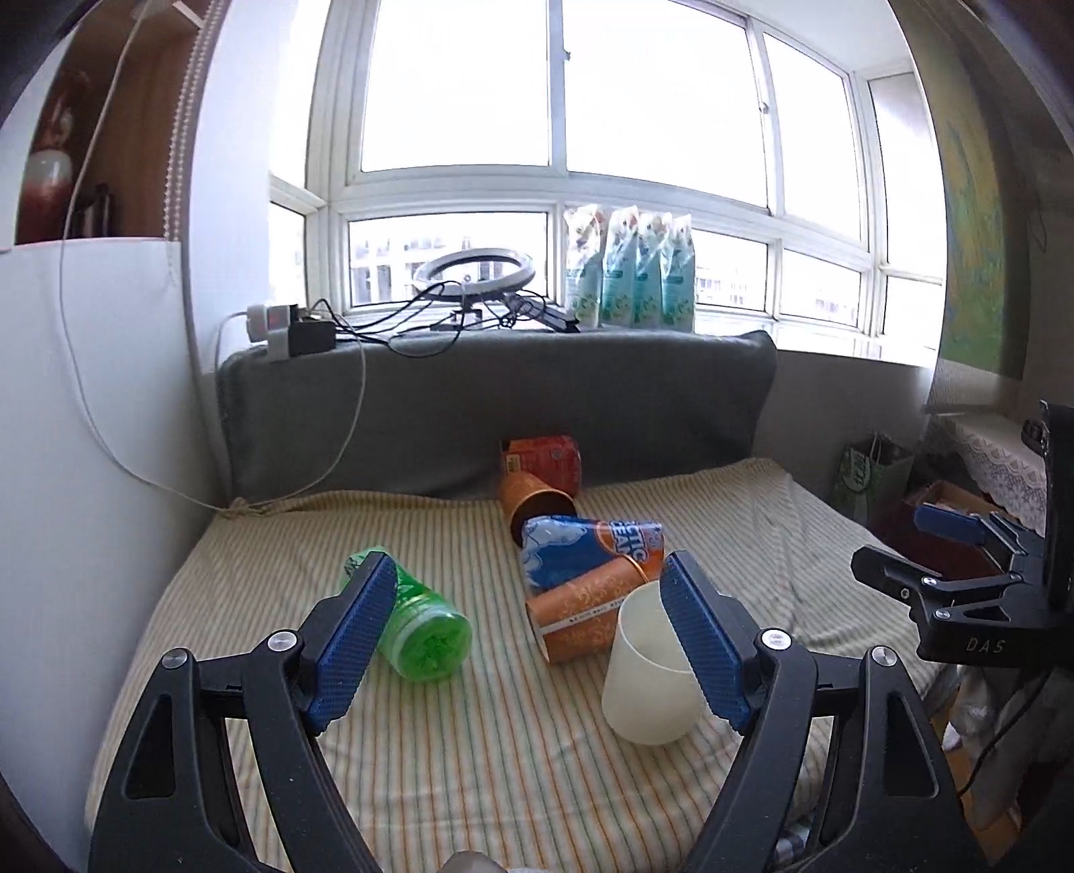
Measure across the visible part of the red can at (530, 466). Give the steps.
Real size ≈ 9.4 cm
Edges: (503, 466), (580, 466)
Size in pixels = 580 - 503 = 77 px
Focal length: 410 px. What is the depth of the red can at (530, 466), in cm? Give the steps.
Depth = focal length × real size / size in pixels = 410 × 9.4 / 77 = 50.1 cm
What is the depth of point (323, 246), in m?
1.01
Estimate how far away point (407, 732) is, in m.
0.22
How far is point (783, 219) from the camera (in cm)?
122.9
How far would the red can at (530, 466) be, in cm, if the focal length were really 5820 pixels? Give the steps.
Depth = focal length × real size / size in pixels = 5820 × 9.4 / 77 = 710.5 cm
